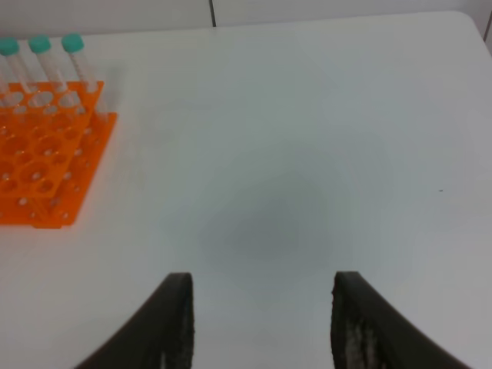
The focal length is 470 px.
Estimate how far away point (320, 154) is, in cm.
50.7
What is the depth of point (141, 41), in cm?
66.7
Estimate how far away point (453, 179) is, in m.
0.475
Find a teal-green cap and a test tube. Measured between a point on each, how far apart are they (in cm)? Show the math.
Teal-green cap: at (72, 42), depth ≈ 46.9 cm
Test tube: at (40, 45), depth ≈ 47.3 cm
Difference across the image ≈ 3.4 cm
Depth difference = 47.3 − 46.9 = 0.4 cm
Total distance = √(difference across the image² + depth difference²) = √(3.4² + 0.4²) = 3.4 cm
